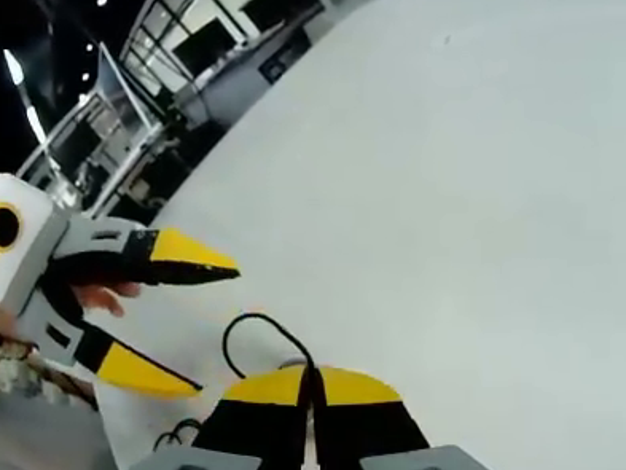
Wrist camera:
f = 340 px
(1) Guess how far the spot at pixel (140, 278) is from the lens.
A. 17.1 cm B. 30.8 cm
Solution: A
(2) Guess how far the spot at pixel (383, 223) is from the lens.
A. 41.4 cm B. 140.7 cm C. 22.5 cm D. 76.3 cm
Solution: C
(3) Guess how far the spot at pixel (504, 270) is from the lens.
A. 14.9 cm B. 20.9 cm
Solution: A
